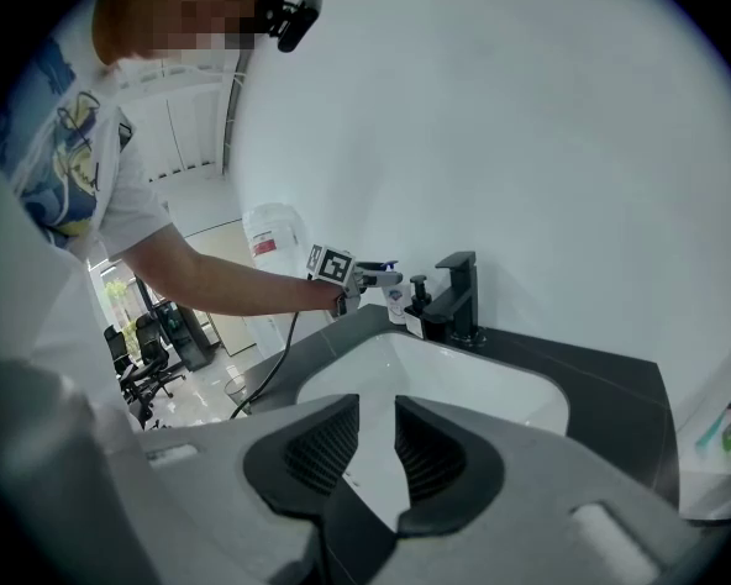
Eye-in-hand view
**Question:** Out of the white tub at pixel column 273, row 238 and pixel column 414, row 416, which one is the farther away?
**Answer:** the white tub at pixel column 273, row 238

**Question:** Out of pixel column 254, row 199 and pixel column 514, row 247, which one is the farther away?
**Answer:** pixel column 254, row 199

**Question:** Out of pixel column 301, row 370 and pixel column 235, row 207, which one is the farther away?
**Answer:** pixel column 235, row 207

**Question:** Out of pixel column 303, row 238 and pixel column 478, row 402, which one is the farther away?
**Answer:** pixel column 303, row 238

**Question:** From pixel column 478, row 402, how far is pixel column 514, row 247?
**Answer:** ~308 millimeters

